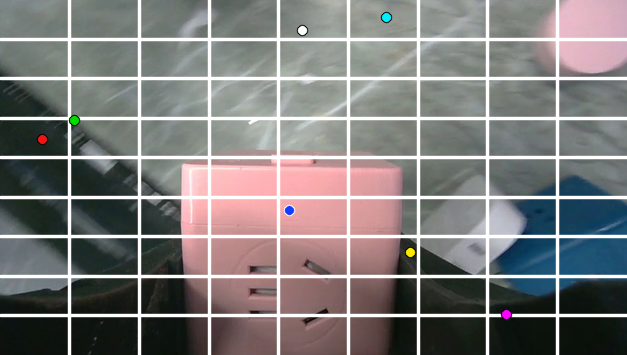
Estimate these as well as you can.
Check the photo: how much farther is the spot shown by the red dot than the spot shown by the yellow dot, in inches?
It's 7.3 in farther away.
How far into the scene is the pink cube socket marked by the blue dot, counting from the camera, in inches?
Somewhere near 3.7 in.
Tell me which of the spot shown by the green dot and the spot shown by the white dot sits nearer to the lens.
I'd say the spot shown by the white dot.
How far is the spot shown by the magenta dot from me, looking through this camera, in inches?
I'd estimate 1.8 in.
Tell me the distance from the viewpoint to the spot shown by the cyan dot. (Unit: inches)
It's about 7.8 in away.
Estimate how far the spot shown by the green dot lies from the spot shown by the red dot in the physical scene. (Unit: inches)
About 1.6 in.
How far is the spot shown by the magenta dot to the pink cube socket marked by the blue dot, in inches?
Around 2.3 in.
